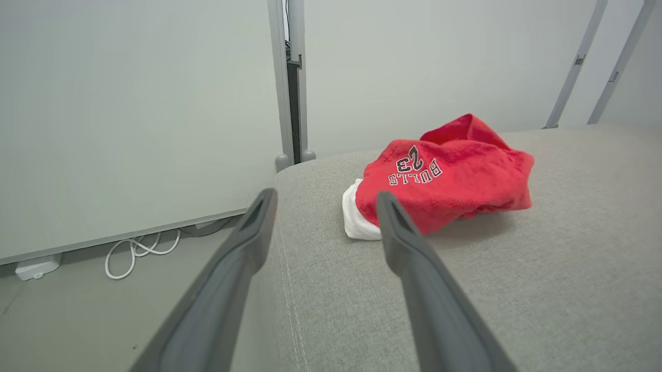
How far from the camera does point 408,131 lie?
83.0cm

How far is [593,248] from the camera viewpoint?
25.8 cm

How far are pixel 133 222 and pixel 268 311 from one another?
623 millimetres

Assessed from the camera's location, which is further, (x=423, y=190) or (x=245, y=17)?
(x=245, y=17)

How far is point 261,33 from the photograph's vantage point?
0.556 m

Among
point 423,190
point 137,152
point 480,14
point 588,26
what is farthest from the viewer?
point 588,26

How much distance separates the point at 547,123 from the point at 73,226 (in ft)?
5.532

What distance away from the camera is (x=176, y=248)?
0.747 metres

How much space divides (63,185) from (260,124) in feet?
1.598

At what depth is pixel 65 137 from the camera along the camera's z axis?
526 millimetres

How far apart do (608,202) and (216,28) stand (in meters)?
0.738

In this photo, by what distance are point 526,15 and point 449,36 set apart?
0.919 feet

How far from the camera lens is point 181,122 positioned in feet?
1.946

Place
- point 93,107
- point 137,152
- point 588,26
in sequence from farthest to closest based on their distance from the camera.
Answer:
point 588,26 > point 137,152 > point 93,107

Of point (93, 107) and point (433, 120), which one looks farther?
point (433, 120)

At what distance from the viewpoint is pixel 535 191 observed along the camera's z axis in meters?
0.341

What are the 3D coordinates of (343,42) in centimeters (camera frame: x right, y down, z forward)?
(3.5, -34.9, 61.7)

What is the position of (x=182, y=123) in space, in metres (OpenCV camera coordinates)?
(-0.348, -0.146, 0.595)

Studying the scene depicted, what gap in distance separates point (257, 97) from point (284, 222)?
409mm

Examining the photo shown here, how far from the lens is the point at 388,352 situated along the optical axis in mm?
187

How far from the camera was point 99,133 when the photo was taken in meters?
0.545

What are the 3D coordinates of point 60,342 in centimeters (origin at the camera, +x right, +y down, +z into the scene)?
(-58.4, 34.5, 50.9)

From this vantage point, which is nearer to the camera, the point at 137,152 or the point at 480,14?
the point at 137,152
